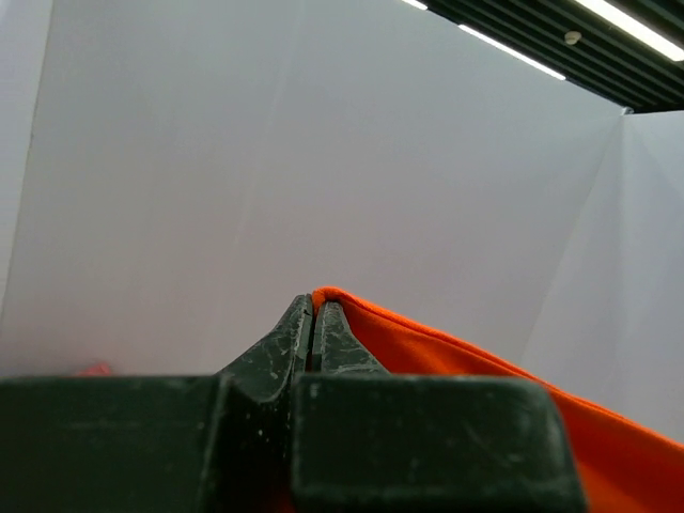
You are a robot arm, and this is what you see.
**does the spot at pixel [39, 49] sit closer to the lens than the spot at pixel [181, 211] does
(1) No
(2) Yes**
(2) Yes

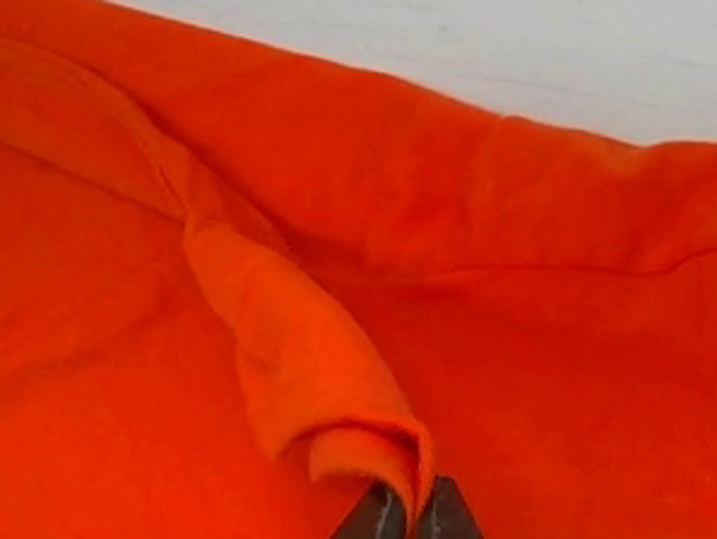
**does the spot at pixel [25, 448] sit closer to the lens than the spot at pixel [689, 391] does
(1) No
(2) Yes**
(1) No

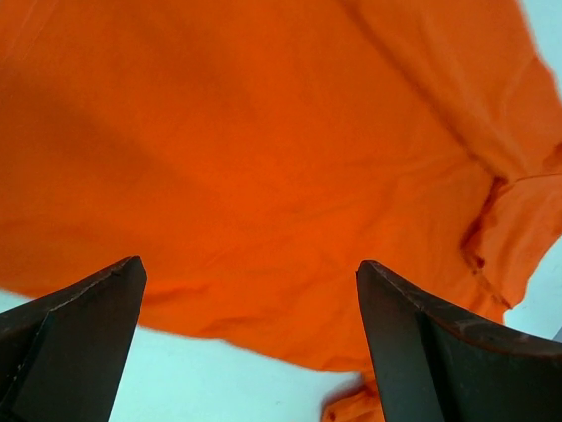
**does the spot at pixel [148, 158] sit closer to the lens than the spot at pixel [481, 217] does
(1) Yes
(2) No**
(1) Yes

